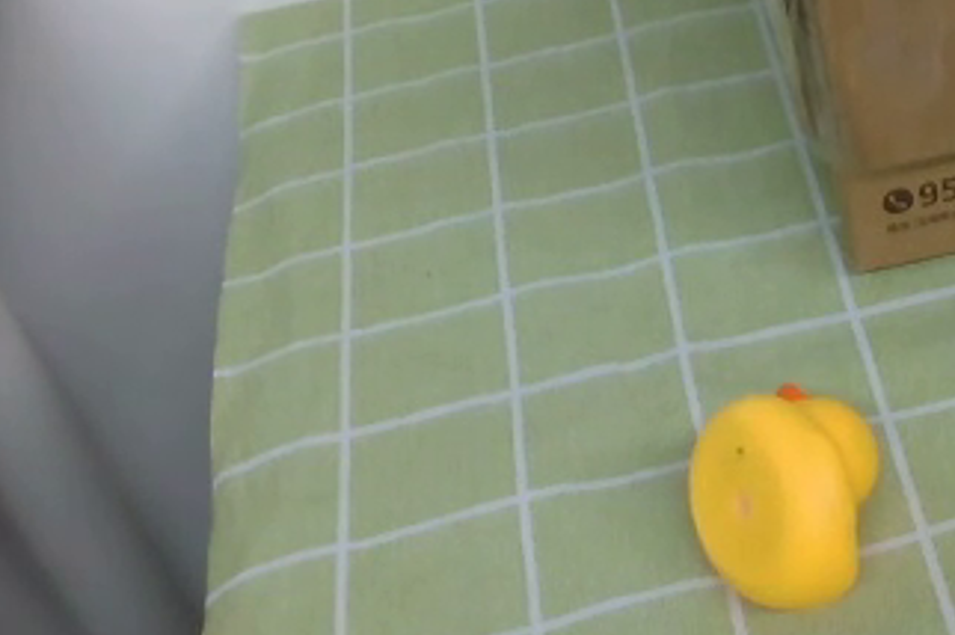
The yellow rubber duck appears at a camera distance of 411 millimeters.
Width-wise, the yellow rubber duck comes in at 42 millimeters.
